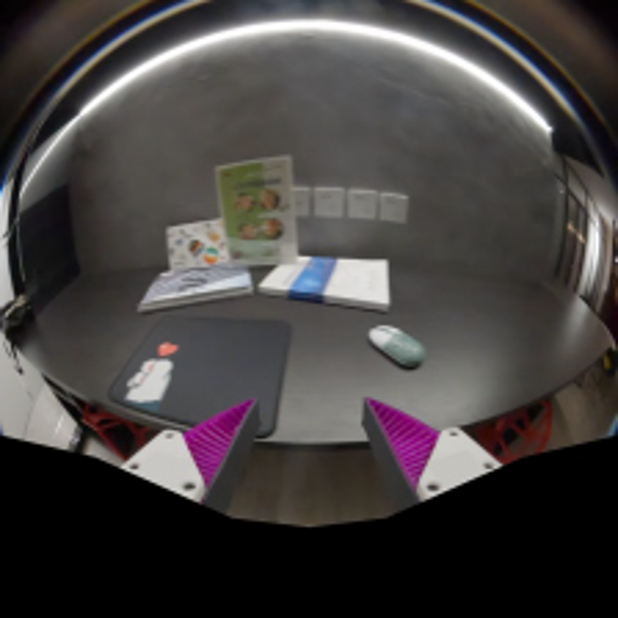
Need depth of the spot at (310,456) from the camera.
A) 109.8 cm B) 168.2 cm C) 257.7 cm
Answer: A)
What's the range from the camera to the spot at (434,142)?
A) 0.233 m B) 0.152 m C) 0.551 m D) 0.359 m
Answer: C)
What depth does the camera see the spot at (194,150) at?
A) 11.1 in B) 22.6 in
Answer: B)
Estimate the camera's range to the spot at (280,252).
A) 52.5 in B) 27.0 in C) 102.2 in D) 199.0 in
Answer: B)
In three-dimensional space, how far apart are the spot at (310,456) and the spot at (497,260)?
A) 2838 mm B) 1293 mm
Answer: B)
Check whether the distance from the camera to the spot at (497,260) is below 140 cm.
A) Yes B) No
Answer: A)
